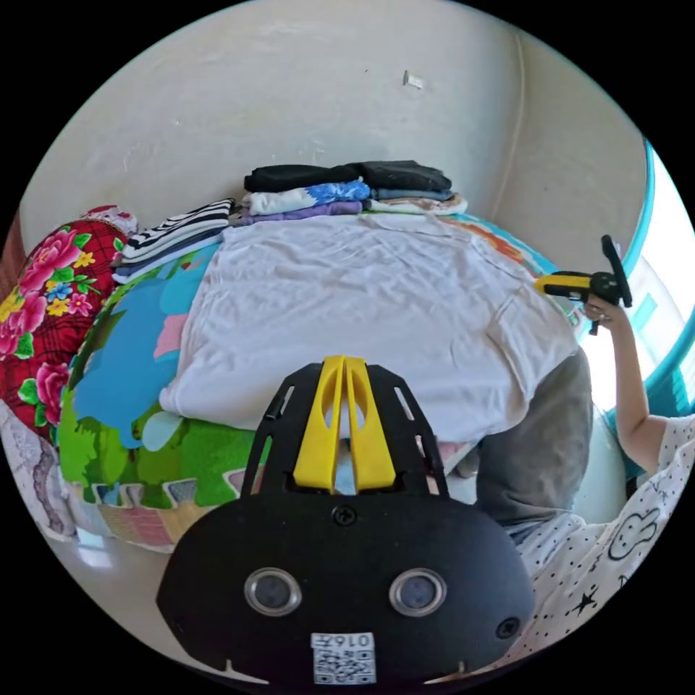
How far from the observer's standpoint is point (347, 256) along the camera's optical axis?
0.39 m

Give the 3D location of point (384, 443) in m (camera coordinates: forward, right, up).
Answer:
(0.071, 0.013, -0.033)

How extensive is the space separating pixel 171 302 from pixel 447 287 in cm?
51.8

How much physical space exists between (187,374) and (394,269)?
368mm

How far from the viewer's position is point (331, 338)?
10.04 inches

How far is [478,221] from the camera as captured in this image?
71.5 centimetres

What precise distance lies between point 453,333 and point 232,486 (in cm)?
31.9

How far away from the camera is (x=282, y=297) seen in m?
0.30

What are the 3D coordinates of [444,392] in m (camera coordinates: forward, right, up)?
(0.216, 0.108, -0.043)

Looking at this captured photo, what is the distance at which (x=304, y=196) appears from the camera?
0.51 meters

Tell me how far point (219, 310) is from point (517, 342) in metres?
0.46

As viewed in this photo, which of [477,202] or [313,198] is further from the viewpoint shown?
[477,202]

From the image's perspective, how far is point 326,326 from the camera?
10.50 inches

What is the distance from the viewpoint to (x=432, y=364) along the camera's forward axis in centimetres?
23.2

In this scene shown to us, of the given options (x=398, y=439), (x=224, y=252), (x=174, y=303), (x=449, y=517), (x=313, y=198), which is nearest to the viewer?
(x=449, y=517)

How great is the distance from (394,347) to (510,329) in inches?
7.75

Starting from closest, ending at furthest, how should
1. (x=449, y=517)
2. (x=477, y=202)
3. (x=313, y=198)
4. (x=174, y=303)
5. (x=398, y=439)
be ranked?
(x=449, y=517) → (x=398, y=439) → (x=174, y=303) → (x=313, y=198) → (x=477, y=202)

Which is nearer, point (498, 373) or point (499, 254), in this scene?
point (498, 373)

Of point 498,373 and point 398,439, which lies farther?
point 498,373

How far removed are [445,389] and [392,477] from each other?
7.24 inches

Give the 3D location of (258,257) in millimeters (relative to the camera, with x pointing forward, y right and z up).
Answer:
(385, -193, 209)

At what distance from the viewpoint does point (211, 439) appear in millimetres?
176

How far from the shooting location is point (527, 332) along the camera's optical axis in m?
0.25
